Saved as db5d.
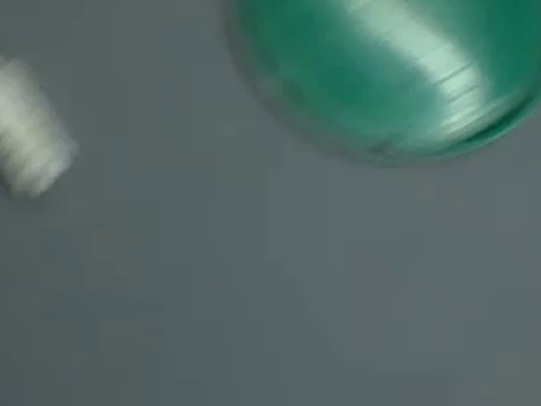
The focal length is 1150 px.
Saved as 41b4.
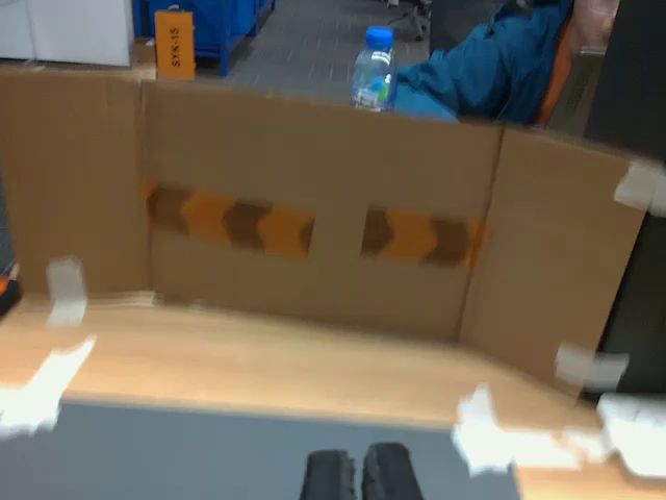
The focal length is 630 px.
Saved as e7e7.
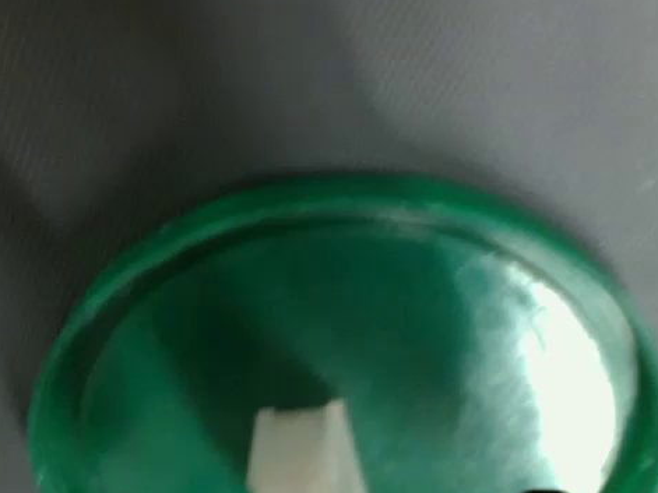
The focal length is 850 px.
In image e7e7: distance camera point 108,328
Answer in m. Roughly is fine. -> 0.11 m
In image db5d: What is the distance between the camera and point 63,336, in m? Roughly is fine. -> 0.28 m
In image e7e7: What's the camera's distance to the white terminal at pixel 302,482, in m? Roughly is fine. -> 0.11 m
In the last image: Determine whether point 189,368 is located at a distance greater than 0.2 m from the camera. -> Nope
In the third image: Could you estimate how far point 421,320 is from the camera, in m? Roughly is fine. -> 0.11 m
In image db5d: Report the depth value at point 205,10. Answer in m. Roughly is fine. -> 0.30 m
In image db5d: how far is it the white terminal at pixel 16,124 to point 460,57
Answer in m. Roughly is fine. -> 0.12 m
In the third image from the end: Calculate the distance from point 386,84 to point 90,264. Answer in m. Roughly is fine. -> 0.09 m
